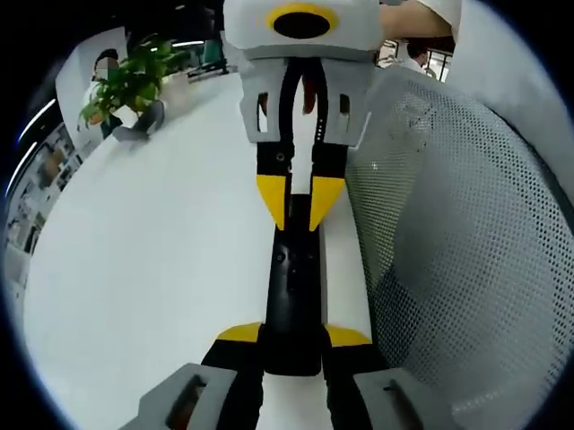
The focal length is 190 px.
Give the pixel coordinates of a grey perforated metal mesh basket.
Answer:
(457,242)

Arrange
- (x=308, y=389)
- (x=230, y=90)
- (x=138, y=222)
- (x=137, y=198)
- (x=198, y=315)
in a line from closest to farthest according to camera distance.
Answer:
(x=308, y=389), (x=198, y=315), (x=138, y=222), (x=137, y=198), (x=230, y=90)

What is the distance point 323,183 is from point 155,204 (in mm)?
219

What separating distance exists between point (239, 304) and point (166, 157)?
30.4cm

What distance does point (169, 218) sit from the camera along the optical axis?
0.613 ft

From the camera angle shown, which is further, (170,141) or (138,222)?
(170,141)

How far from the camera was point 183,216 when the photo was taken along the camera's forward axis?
188 mm

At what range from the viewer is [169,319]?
0.125m

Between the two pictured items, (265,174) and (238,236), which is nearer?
(265,174)

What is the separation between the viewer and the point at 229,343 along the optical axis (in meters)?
0.075

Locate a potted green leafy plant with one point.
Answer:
(130, 85)

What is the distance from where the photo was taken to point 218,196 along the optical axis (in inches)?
8.01

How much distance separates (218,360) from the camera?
0.201ft

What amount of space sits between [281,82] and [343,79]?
4.0cm

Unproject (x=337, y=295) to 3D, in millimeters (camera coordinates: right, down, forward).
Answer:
(32, 51, 141)

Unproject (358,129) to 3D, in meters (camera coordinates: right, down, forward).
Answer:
(0.040, -0.066, 0.108)

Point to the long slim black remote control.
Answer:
[293, 300]

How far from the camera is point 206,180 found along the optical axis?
22.1 centimetres

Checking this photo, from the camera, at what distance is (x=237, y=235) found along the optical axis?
174 mm

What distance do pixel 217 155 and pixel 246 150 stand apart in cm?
4.6
